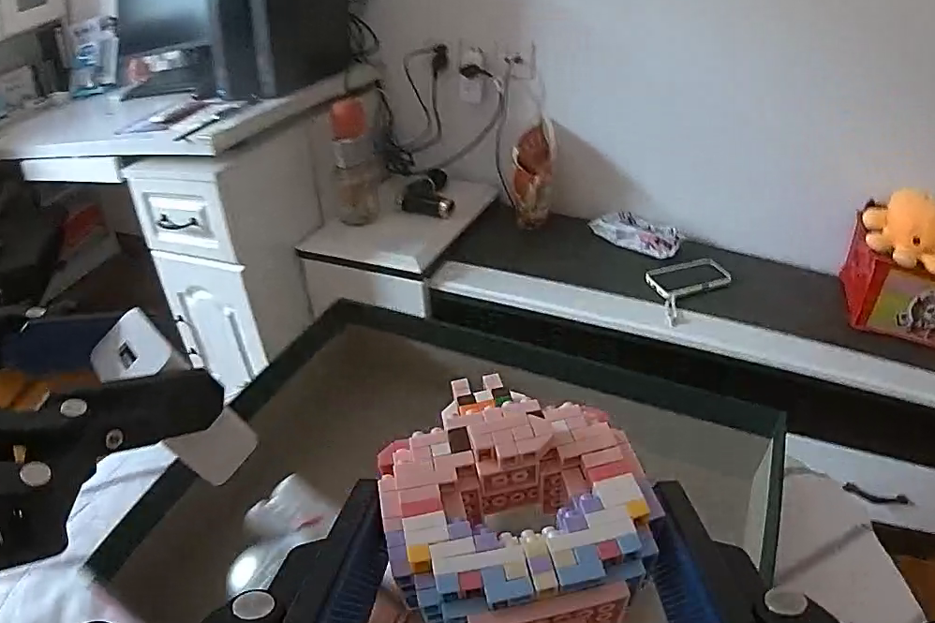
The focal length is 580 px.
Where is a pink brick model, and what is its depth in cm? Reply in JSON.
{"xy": [533, 592], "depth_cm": 8.8}
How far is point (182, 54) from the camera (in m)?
1.279
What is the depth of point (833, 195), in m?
1.031
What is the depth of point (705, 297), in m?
1.030
